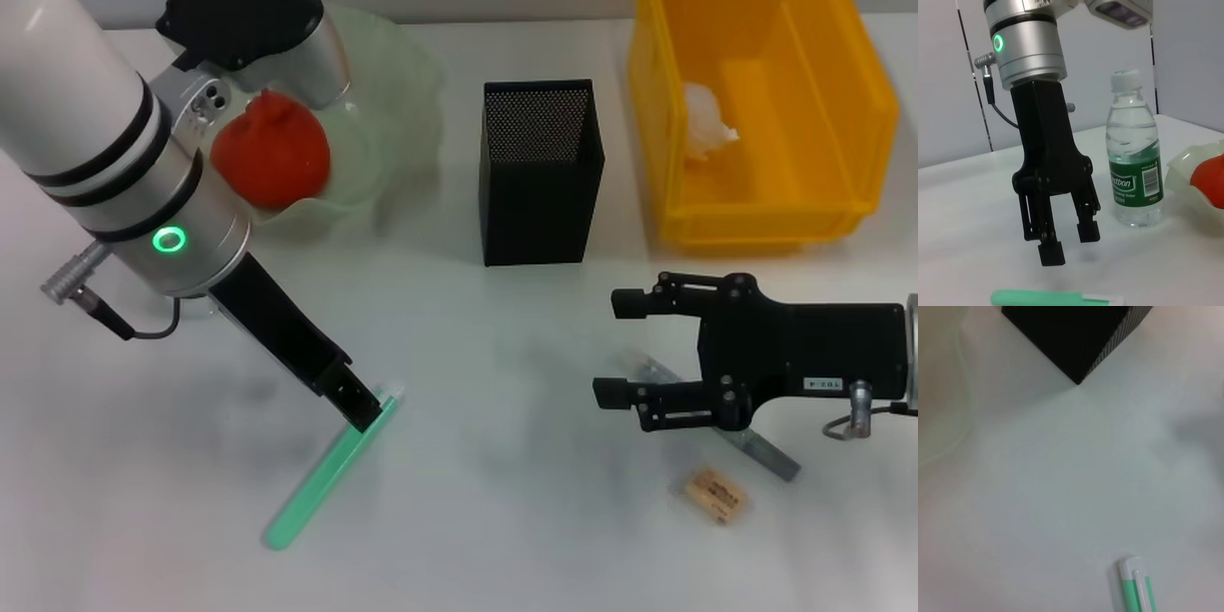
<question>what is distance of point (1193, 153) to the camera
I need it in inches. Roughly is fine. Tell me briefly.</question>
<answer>20 inches or so.</answer>
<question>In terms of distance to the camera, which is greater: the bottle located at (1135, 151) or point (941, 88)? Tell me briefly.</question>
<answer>It's point (941, 88).</answer>
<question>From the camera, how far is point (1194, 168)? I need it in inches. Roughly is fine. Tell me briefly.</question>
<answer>It's 20 inches away.</answer>
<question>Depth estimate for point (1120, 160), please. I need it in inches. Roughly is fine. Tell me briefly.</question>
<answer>Roughly 17 inches.</answer>
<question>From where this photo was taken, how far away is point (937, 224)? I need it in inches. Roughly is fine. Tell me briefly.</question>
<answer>Estimated at 22 inches.</answer>
